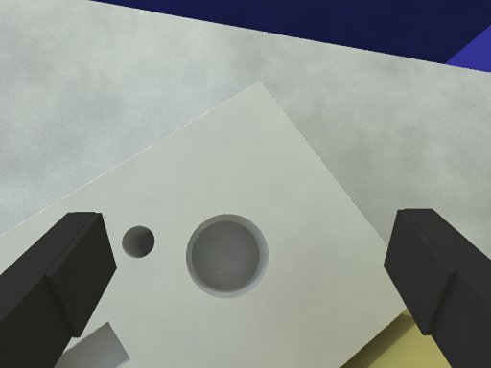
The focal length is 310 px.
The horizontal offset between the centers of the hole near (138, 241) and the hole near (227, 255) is 0.040 meters.
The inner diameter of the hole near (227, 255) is 0.037 meters.
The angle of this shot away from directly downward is 14°.
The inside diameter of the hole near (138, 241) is 0.014 meters.
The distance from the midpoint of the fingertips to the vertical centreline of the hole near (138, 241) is 0.045 meters.
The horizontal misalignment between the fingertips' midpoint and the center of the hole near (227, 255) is 0.007 meters.
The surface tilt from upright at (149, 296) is 90°.
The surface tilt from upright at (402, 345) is 0°.
